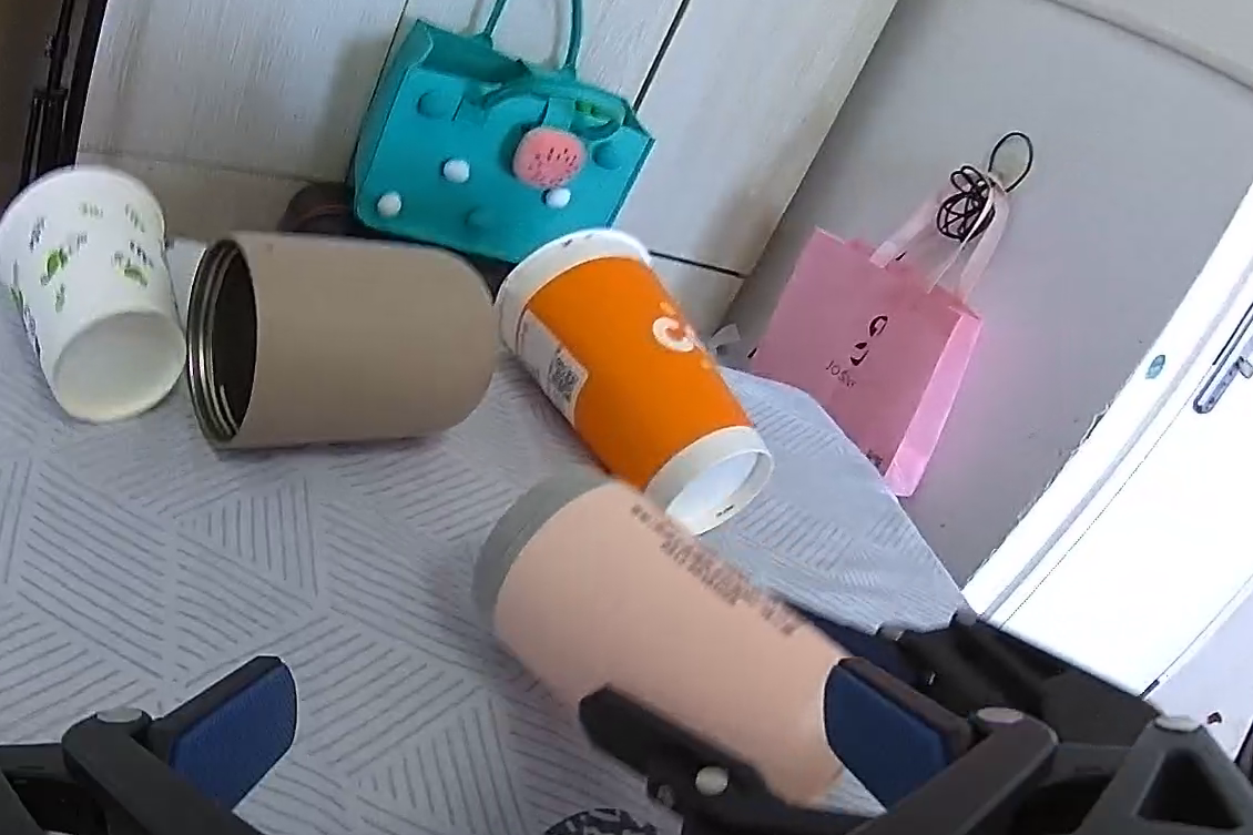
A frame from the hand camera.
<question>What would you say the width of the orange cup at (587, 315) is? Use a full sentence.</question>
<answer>The orange cup at (587, 315) is roughly 6.7 centimeters across.</answer>
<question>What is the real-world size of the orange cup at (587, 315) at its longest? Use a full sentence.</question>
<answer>Taking its longest dimension, the orange cup at (587, 315) measures about 14.9 centimeters.</answer>
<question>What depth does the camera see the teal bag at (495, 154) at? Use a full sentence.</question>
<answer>Measured from the camera, the teal bag at (495, 154) is 80.3 centimeters away.</answer>
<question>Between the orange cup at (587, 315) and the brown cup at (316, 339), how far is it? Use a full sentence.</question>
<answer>The actual distance between the brown cup at (316, 339) and the orange cup at (587, 315) is close to 14.0 centimeters.</answer>
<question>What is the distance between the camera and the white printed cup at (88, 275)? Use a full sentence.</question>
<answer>The z-distance from the camera to the white printed cup at (88, 275) is 23.9 centimeters.</answer>
